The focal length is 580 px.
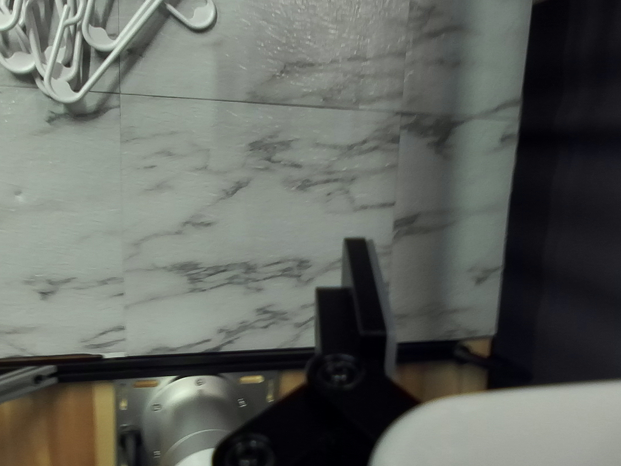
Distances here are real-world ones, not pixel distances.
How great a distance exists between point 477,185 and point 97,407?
0.51 meters

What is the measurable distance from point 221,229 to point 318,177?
0.406ft

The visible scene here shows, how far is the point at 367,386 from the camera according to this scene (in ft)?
0.32

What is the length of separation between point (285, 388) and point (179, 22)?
1.360 ft

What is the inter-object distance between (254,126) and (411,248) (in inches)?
9.42

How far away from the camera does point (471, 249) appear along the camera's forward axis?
2.422ft

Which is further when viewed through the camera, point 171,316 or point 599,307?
point 599,307

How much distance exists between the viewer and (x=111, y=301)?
608 mm

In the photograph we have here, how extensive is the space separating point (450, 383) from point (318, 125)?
37.6cm

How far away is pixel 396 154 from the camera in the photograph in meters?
0.69

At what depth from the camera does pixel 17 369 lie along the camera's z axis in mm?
577

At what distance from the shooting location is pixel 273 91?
0.63m

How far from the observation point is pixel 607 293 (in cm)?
73.1

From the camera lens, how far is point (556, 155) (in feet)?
2.71

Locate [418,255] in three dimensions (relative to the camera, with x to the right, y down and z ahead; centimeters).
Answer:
(13.1, 2.8, 71.6)

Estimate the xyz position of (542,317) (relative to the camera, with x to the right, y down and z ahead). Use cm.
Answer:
(32.5, 11.9, 82.6)

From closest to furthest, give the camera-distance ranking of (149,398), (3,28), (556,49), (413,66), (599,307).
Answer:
1. (3,28)
2. (149,398)
3. (413,66)
4. (599,307)
5. (556,49)

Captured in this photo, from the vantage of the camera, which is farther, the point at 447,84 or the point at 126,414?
the point at 447,84

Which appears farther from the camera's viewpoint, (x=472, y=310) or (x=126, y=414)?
(x=472, y=310)

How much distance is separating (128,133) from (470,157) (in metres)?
0.40

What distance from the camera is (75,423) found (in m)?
0.62

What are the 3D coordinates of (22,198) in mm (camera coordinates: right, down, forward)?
(-282, -34, 566)

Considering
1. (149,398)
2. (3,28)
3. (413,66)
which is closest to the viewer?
(3,28)
